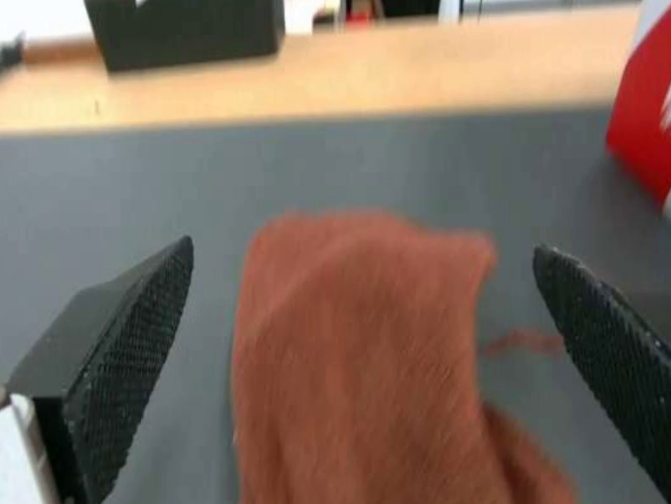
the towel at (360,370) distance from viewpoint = 14 cm
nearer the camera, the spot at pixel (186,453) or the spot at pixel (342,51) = The spot at pixel (186,453)
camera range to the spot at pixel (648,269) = 23 cm
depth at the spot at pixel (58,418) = 6 cm
